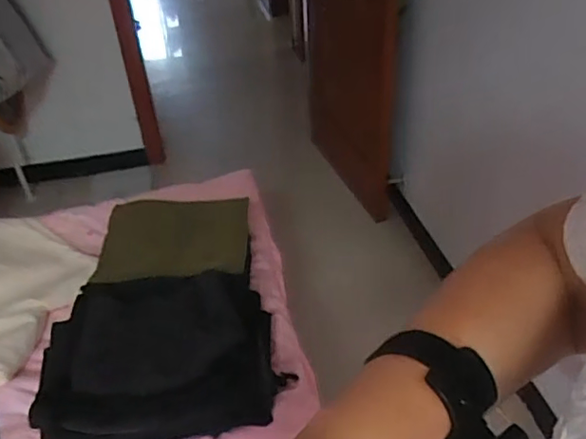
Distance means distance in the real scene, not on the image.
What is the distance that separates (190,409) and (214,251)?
394 mm

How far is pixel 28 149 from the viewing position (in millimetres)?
2327

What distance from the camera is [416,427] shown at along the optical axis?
10.31 inches

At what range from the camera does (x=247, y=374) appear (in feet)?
2.52

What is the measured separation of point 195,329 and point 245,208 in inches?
15.71

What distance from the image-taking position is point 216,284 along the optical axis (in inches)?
35.73

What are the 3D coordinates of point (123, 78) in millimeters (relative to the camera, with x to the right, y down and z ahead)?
(-654, -536, 2249)

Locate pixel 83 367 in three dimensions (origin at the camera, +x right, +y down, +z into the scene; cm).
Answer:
(-31.7, 22.4, 83.3)

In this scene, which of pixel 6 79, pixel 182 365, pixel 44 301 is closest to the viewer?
pixel 182 365

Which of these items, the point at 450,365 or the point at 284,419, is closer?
the point at 450,365

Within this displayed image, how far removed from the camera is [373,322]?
231.5cm

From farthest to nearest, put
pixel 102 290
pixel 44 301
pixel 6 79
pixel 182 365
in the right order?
pixel 6 79, pixel 44 301, pixel 102 290, pixel 182 365

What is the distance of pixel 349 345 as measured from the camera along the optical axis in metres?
2.29

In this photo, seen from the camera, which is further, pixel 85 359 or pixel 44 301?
pixel 44 301

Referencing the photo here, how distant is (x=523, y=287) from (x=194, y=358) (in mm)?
557

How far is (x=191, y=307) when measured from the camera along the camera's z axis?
2.854ft

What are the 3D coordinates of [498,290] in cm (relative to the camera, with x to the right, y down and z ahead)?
(11.6, 4.2, 32.6)

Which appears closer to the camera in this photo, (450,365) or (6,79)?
(450,365)

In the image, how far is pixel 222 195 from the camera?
54.69 inches

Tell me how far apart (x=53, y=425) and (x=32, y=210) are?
1.89 meters

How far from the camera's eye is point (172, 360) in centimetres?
80.3

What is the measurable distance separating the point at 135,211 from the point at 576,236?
0.94m

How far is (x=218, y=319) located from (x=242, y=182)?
60.8 cm
